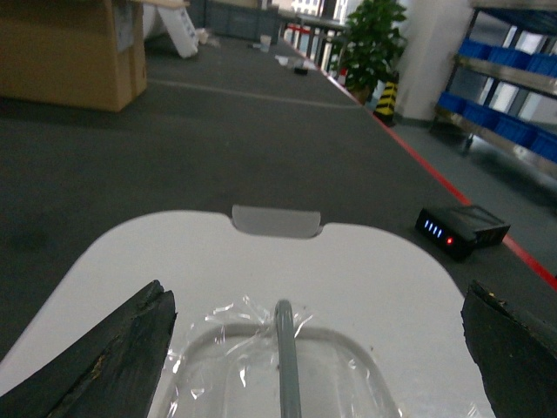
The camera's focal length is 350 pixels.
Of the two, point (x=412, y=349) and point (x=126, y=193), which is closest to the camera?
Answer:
point (x=412, y=349)
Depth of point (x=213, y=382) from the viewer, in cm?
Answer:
around 14.9 centimetres
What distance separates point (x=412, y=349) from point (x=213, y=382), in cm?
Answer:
around 9.7 centimetres
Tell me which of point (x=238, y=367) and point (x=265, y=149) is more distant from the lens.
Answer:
point (x=265, y=149)
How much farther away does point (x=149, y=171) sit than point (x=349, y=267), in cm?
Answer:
around 43.6 centimetres
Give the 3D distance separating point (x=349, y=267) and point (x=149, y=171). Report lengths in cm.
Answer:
around 53.8 centimetres
